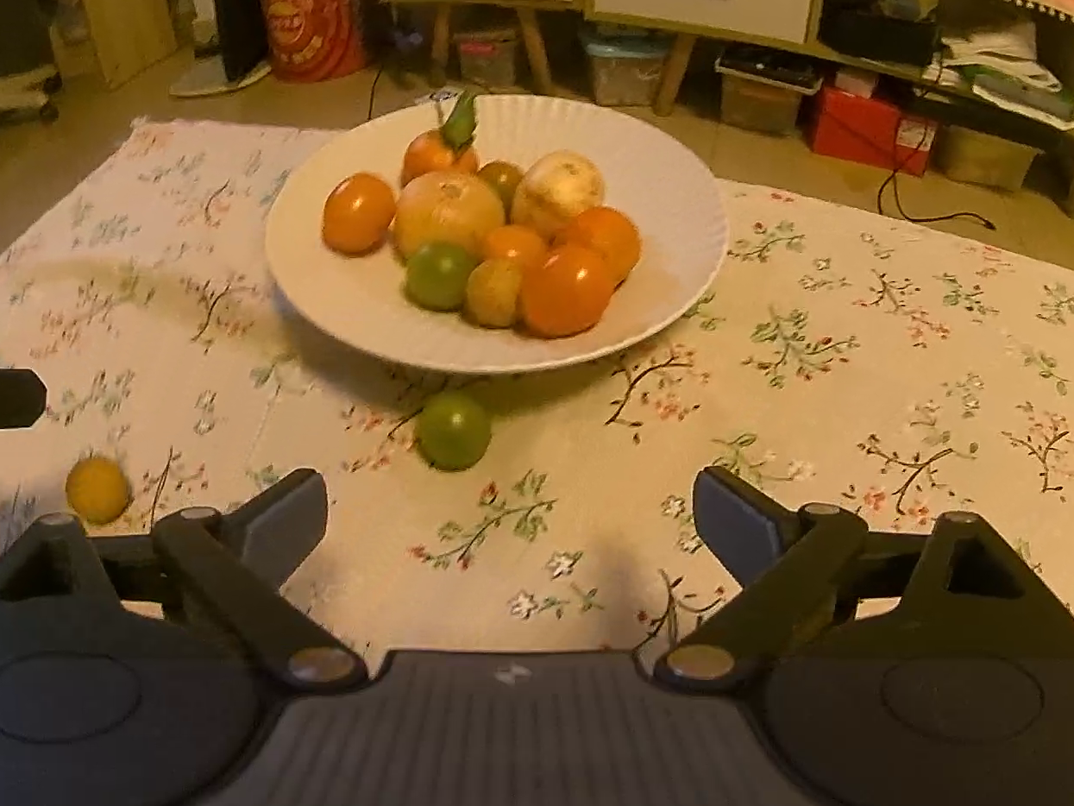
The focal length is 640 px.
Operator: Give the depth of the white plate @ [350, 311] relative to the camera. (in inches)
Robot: roughly 9.8 inches
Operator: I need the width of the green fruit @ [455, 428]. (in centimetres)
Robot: roughly 2.8 centimetres
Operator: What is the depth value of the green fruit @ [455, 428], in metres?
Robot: roughly 0.227 metres
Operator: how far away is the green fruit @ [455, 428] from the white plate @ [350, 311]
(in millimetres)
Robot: roughly 65 millimetres
